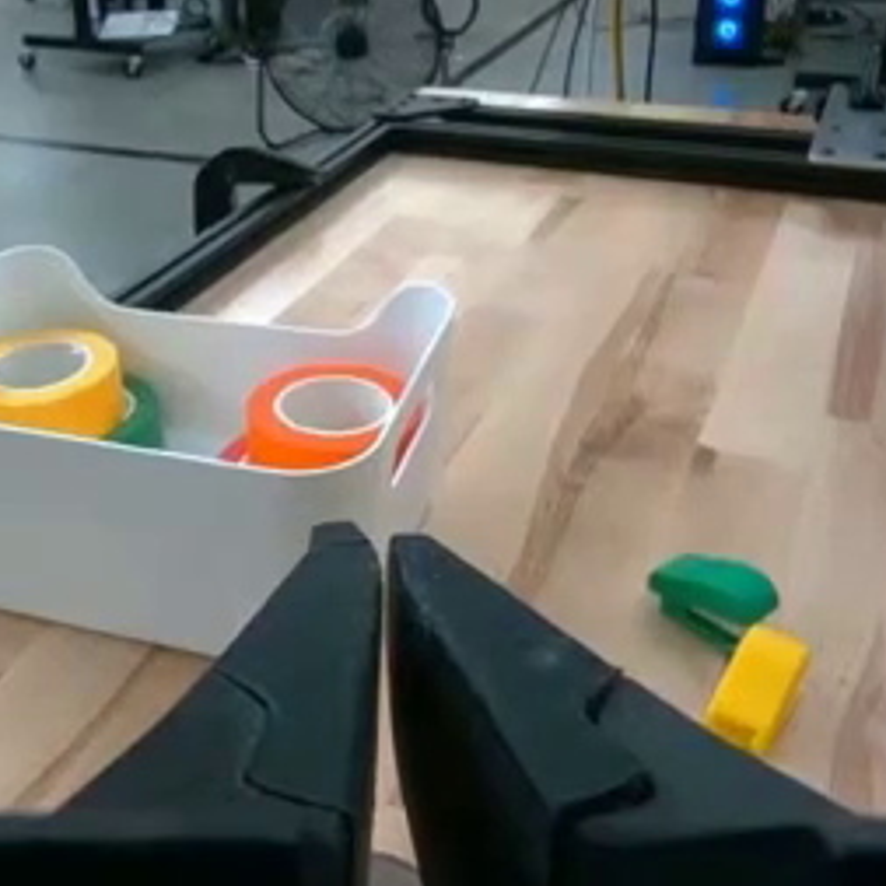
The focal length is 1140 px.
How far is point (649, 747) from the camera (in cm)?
6.5
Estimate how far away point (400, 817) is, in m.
0.311
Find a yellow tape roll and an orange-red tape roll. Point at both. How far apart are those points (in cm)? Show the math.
Yellow tape roll: at (36, 383), depth ≈ 44.7 cm
Orange-red tape roll: at (316, 411), depth ≈ 40.8 cm
Difference in the image plane ≈ 10.9 cm
Depth difference = 44.7 - 40.8 = 3.9 cm
Straight-line distance = √(difference in the image plane² + depth difference²) = √(10.9² + 3.9²) = 11.6 cm
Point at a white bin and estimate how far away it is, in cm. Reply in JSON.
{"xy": [113, 541], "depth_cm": 35.1}
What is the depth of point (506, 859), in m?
0.069
